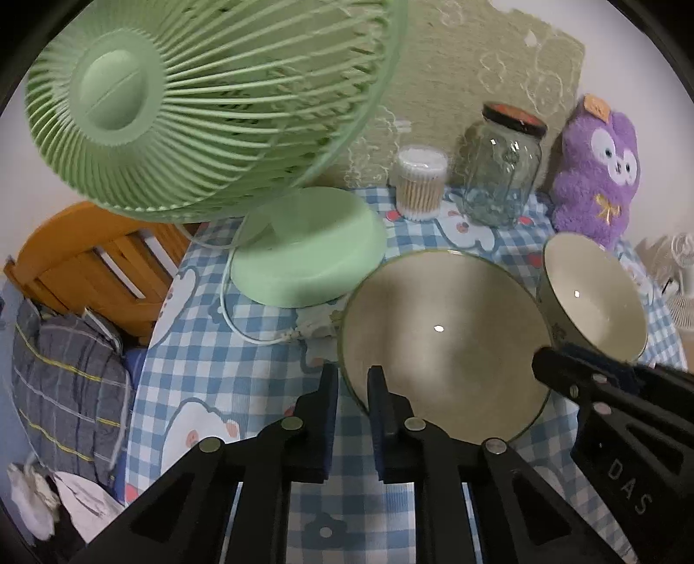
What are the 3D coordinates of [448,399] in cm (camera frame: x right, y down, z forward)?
(6.2, 6.0, 15.3)

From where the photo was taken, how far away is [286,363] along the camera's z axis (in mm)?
204

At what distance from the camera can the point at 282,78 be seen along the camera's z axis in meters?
0.064

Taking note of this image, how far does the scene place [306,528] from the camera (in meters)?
0.132

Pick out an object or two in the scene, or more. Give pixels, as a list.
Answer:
- wooden chair [99,265]

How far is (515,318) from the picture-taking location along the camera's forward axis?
14.8 centimetres

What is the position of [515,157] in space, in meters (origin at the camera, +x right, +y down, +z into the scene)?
(0.163, -0.143, 0.196)

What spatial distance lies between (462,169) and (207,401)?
39.1cm

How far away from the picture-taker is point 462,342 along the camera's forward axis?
17.1 cm

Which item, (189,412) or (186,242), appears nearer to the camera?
(189,412)

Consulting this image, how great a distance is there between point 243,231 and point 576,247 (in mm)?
337

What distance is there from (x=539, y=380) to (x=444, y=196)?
27.5cm

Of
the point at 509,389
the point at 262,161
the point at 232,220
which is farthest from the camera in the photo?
the point at 232,220

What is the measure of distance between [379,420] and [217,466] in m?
0.053

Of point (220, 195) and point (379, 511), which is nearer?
point (220, 195)

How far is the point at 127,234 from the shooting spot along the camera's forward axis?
32.2 centimetres

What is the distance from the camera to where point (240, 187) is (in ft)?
0.368

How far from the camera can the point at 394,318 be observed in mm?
168
